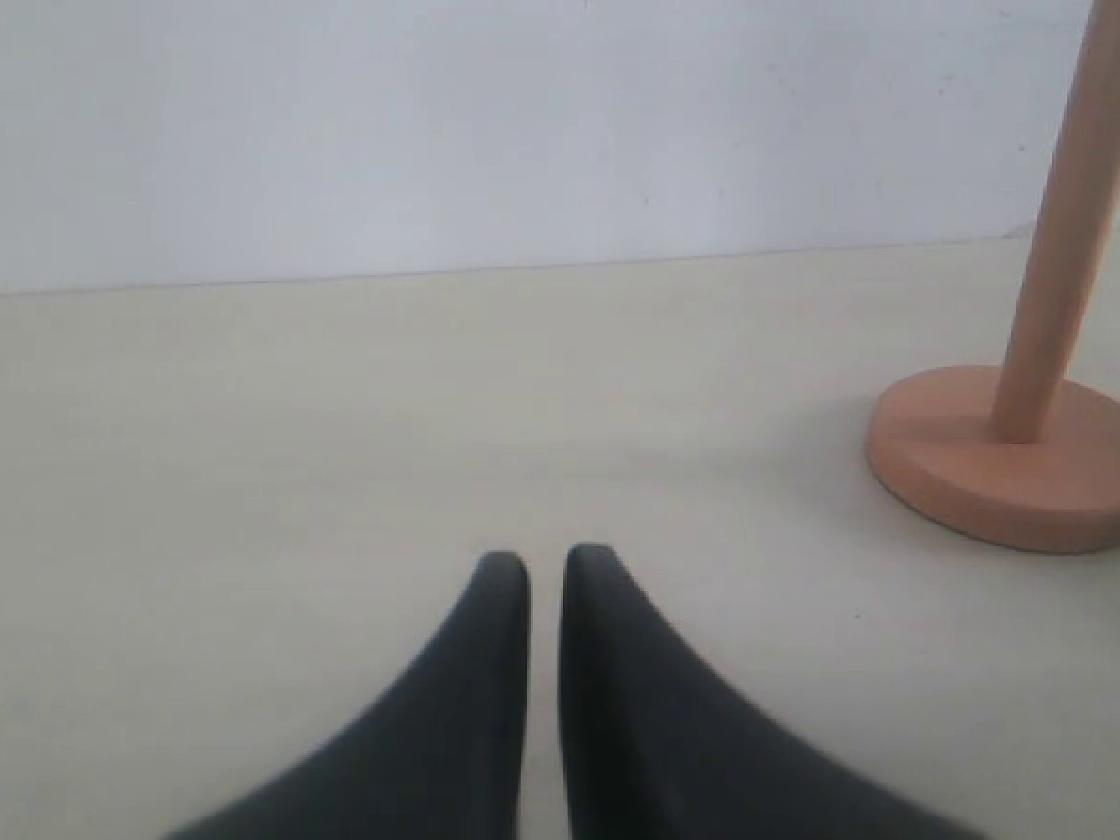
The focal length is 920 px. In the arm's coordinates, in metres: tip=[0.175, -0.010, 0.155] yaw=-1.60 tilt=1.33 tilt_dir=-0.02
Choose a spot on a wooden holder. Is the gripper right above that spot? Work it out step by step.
Wooden holder: pixel (1009, 462)
Spot straight below the gripper: below the image
Error right in the image ≈ 0.203 m
Error up in the image ≈ 0.252 m
Image right, in the arm's axes = (cos(yaw), sin(yaw)) = (cos(-1.60), sin(-1.60)) = (-0.029, -1.000)
Image up, in the arm's axes = (-sin(yaw), cos(yaw)) = (1.000, -0.029)
Move = error right × image right + error up × image up = 0.203 × (-0.029, -1.000) + 0.252 × (1.000, -0.029) = (0.246, -0.210) m
New position = tip + move = (0.175, -0.010) + (0.246, -0.210) = (0.421, -0.220) m
Length of the move = √(0.246² + (-0.210)²) = 0.323 m
Lined up (within 0.02 m)? 0.323 ≥ 0.02, so no
